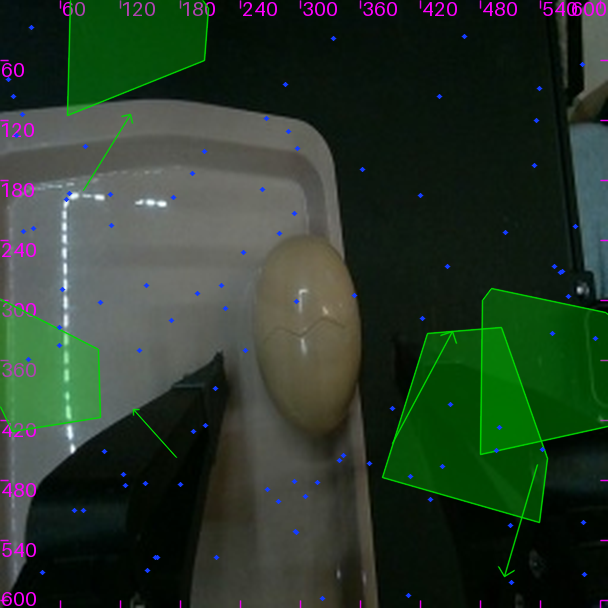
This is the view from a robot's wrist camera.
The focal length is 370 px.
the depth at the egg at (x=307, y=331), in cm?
The egg at (x=307, y=331) sits about 14.7 cm away.
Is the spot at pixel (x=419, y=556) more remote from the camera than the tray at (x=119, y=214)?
yes
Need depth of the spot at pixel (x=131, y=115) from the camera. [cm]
That's 16.6 cm.
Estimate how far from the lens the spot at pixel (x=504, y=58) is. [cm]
I'd say 23.9 cm.
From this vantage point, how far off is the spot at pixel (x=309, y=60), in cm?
Roughly 20.4 cm.
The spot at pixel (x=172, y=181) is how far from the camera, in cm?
Somewhere near 17.5 cm.
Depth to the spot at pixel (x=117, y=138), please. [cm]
Maybe 16.4 cm.
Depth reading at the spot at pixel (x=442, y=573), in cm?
Looks like 19.7 cm.
